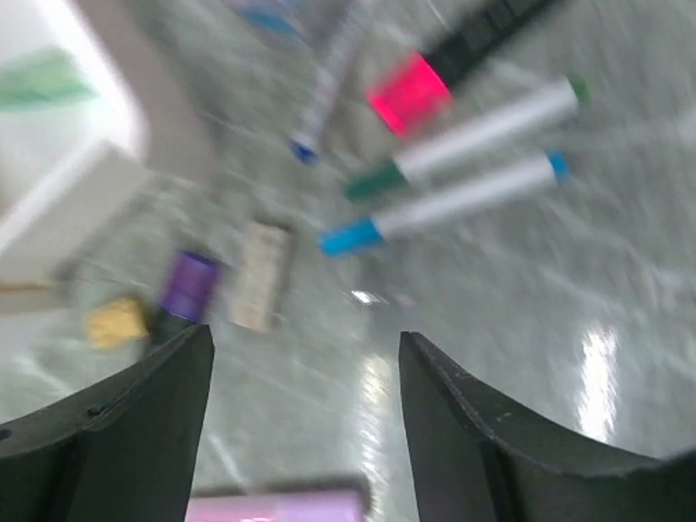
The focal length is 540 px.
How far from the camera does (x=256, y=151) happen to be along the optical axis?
294 mm

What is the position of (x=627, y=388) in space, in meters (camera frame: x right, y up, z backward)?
(0.132, -0.060, -0.257)

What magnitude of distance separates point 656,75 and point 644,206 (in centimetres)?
6.0

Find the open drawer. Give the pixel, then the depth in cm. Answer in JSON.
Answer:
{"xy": [54, 207], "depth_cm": 24.8}

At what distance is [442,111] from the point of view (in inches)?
10.79

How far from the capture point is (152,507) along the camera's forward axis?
0.10 meters

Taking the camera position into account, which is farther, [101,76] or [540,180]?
[540,180]

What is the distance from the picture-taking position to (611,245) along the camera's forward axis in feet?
0.85

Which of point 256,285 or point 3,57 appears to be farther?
point 3,57

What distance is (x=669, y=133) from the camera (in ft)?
0.83

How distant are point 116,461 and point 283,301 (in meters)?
0.21

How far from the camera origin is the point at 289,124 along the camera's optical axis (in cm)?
29.0

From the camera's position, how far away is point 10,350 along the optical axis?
30.9 centimetres

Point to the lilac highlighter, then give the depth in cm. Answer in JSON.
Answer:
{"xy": [276, 513], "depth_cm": 27.4}

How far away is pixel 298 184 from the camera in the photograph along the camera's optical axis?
289 millimetres

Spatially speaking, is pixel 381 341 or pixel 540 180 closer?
pixel 540 180

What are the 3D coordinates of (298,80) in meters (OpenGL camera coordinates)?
(-0.026, 0.096, -0.289)

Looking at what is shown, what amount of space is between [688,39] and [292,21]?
0.18m

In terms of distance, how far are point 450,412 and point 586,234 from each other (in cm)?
20.0
